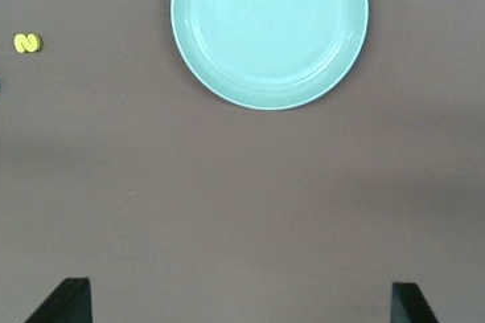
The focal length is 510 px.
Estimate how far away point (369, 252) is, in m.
0.605
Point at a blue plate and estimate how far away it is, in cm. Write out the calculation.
Position in the image: (268, 4)
Opposite edges: (172, 9), (368, 9)
Apparent span = 368 − 172 = 196 px
Real span ≈ 19.8 cm
Distance = focal length × real span / apparent span = 510 × 19.8 / 196 = 51.5 cm
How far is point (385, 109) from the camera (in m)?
0.563
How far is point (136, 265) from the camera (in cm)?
61.5
